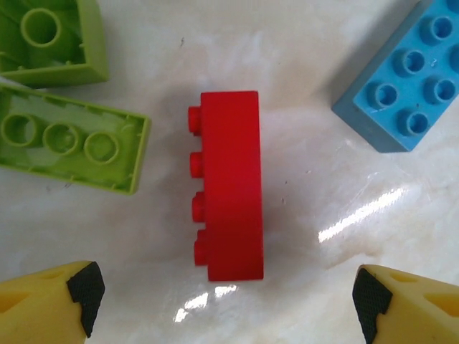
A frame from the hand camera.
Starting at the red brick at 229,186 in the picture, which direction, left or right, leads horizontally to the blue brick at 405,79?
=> Right.
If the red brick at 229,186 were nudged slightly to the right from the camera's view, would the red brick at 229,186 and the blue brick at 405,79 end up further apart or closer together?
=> Closer together.
